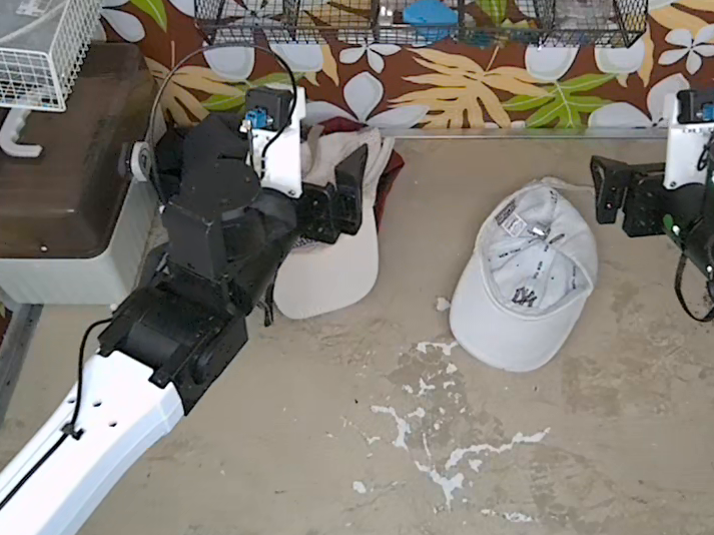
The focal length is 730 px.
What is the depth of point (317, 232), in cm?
64.8
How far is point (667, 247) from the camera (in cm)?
109.1
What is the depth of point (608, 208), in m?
0.711
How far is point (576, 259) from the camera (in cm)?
99.7
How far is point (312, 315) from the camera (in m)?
1.002
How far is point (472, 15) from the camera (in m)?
1.095
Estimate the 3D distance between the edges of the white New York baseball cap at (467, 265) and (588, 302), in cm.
17.1
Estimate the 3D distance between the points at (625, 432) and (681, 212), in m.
0.380
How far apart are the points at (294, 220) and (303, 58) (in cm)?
61.1
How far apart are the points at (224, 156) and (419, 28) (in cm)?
38.5
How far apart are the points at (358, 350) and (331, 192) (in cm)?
41.9
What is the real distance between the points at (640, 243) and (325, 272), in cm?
47.5
